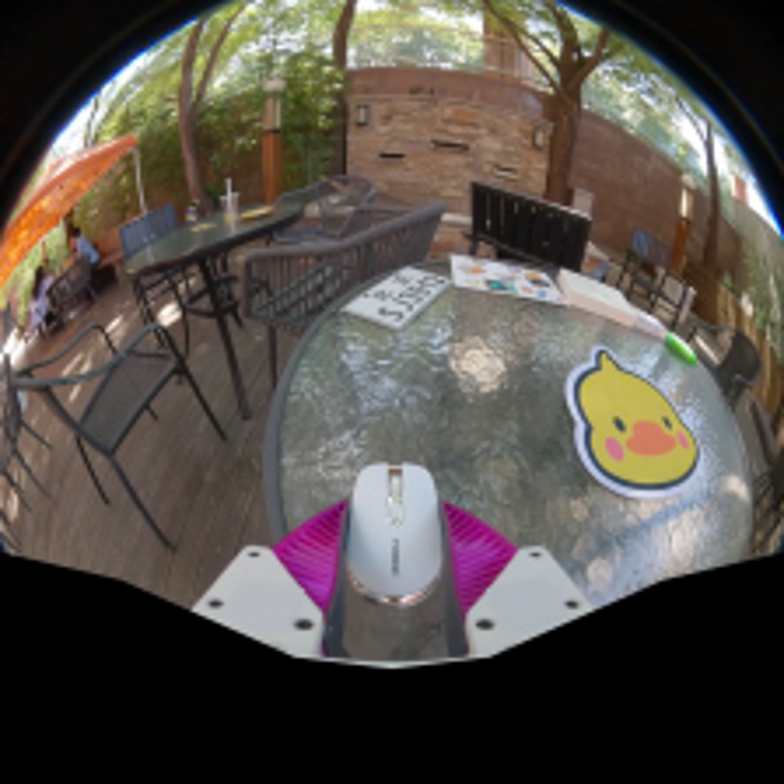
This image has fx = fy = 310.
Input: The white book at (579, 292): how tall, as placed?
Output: 0.025 m
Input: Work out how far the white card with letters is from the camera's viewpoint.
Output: 0.410 m
